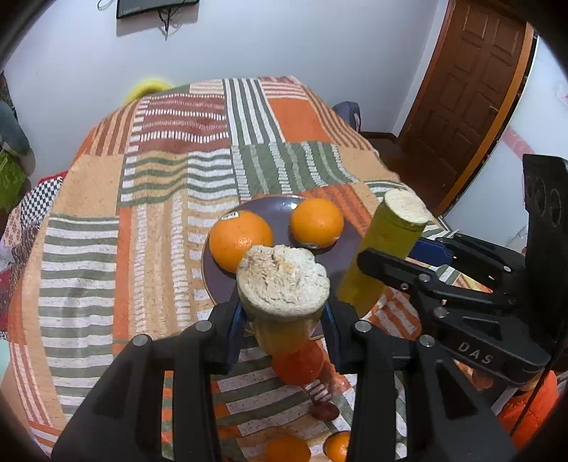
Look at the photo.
1. What depth does the camera see the dark plate near (x=270, y=210) at? Tell me briefly.
Looks like 11.3 in.
2. how far is pixel (x=223, y=203) from the dark plate near (x=270, y=210) in real life
Tell me briefly.
Approximately 2.7 in.
3. Depth to pixel (x=374, y=156), please. Tell me briefly.
That's 18.9 in.
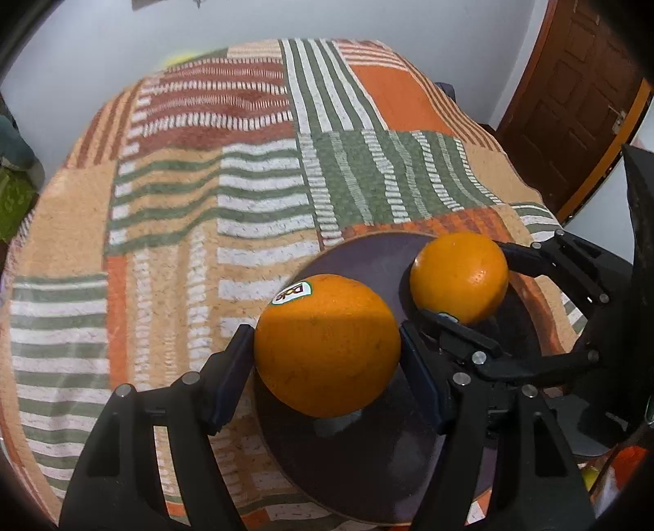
4. What depth does the camera see the orange near (x=327, y=347) at? Tell me briefly.
Looks like 3.4 in.
5. how far is the coarse woven cloth bedspread near (x=204, y=204) from the orange near (x=327, y=347) in real life
Tell me briefly.
Approximately 6.2 in.
6. Depth to the coarse woven cloth bedspread near (x=204, y=204), please. Tell me briefly.
That's 7.1 in.
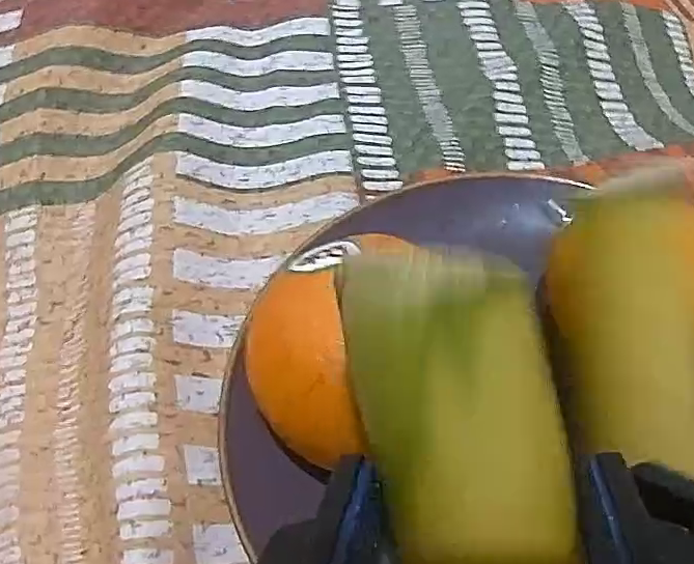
7. What depth does the camera see the quilt-covered worktop near (x=70, y=221) at? Tell me briefly.
Looks like 10.0 in.
8. how far is pixel (x=328, y=349) from the quilt-covered worktop near (x=70, y=221) in real life
Tell me briefly.
Approximately 6.2 in.
9. Depth to pixel (x=477, y=169), please. Tell me briefly.
That's 10.7 in.
